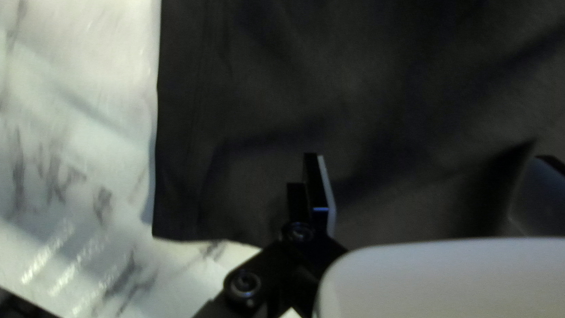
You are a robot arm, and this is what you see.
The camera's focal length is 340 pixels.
Between the point at x=459, y=142 and the point at x=190, y=258, the lens is nearest to the point at x=459, y=142.
The point at x=125, y=254 is at a depth of 0.239m.
The range from the camera to the point at x=46, y=272 is 0.255m.
Between the point at x=199, y=200 and the point at x=152, y=34, the one lying at greater depth is the point at x=199, y=200.
